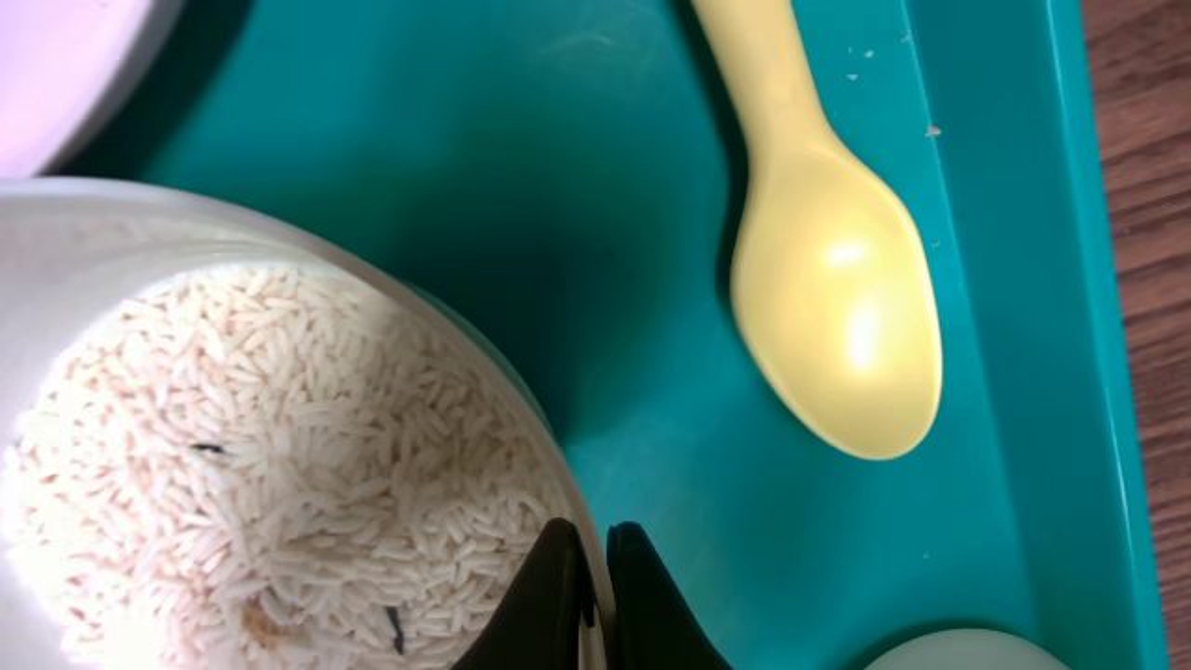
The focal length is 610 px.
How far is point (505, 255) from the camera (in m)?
0.105
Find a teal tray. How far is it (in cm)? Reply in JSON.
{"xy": [557, 187], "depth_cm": 10.3}
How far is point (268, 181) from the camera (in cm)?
10.1
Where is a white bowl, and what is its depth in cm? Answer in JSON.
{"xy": [93, 235], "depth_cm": 9.1}
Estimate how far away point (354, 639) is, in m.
0.103
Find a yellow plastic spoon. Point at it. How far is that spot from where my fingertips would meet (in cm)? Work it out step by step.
Where the fingertips would meet: pixel (591, 550), depth ≈ 9.5 cm
Yellow plastic spoon: pixel (832, 296), depth ≈ 9.9 cm
Forward = object depth - fingertip depth = 9.9 - 9.5 = 0.4 cm
Right of the fingertips ≈ 4.0 cm
Down from the fingertips ≈ -4.0 cm
Total distance = sqrt(forward^2 + right^2 + down^2) = sqrt(0.4^2 + 4.0^2 + (-4.0)^2) = 5.7 cm
